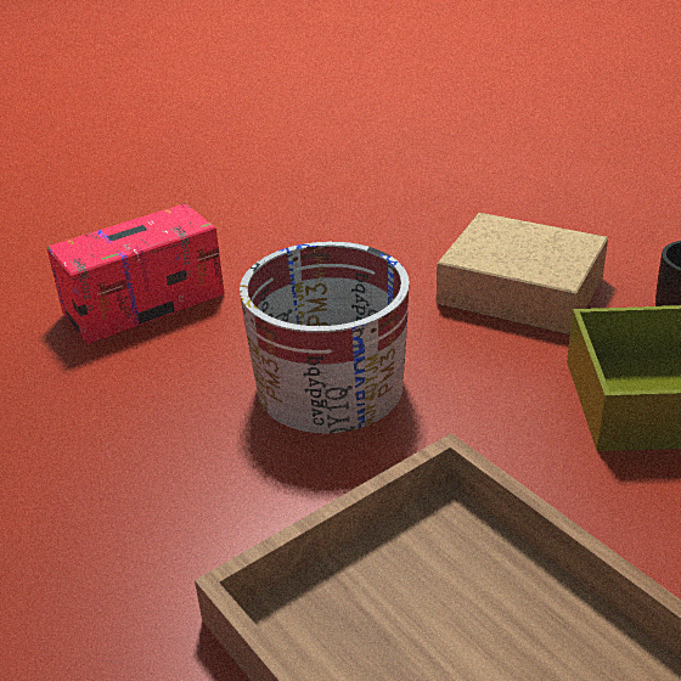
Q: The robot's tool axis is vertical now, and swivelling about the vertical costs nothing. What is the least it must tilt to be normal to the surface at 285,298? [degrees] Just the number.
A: 87
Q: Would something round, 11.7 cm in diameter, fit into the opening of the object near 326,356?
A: no
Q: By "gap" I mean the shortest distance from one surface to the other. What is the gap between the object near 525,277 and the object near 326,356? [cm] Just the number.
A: 4.8
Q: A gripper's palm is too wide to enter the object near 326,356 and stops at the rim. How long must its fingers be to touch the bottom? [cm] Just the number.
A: 5.0
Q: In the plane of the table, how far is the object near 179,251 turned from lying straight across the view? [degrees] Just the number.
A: 34
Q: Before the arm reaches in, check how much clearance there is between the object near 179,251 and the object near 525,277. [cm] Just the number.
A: 10.7
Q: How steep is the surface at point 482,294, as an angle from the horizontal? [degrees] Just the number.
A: 90
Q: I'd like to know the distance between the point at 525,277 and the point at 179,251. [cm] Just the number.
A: 16.5
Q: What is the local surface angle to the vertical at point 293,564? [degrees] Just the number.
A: 0
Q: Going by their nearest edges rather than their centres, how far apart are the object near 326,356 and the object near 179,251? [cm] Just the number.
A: 6.1
